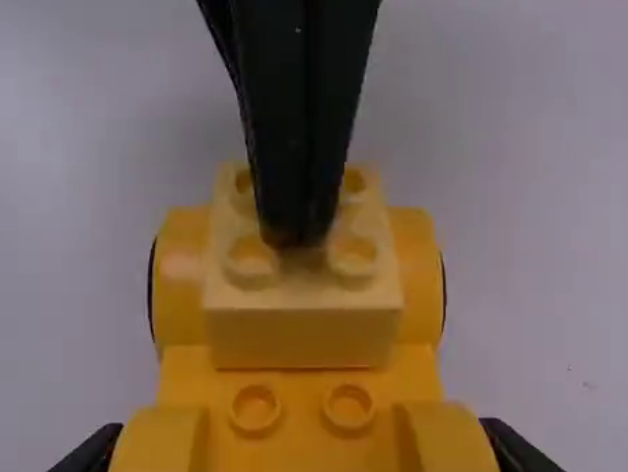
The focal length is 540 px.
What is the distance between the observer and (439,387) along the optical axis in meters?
0.10

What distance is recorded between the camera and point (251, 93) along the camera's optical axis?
0.242 feet

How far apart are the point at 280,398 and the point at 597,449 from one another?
70mm

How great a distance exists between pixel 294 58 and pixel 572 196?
0.412 feet

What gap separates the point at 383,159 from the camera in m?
0.18

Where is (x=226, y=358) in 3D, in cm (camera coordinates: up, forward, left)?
(-2.2, 9.5, 1.5)

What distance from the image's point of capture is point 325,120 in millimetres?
75

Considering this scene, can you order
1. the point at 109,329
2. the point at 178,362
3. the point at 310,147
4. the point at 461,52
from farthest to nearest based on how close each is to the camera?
the point at 461,52, the point at 109,329, the point at 178,362, the point at 310,147

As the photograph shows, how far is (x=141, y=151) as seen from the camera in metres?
0.18

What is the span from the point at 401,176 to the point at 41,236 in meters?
0.11

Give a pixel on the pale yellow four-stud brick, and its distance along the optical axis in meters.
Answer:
[303,325], 0.089 meters

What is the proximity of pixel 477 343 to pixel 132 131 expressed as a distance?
0.430ft

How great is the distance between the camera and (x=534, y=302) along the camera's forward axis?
13.8 cm

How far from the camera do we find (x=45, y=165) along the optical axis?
0.559ft

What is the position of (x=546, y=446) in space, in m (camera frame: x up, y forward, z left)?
(-0.044, 0.111, -0.049)

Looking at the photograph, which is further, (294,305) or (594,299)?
(594,299)

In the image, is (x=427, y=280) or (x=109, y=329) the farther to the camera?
(x=109, y=329)

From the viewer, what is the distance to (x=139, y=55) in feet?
0.72
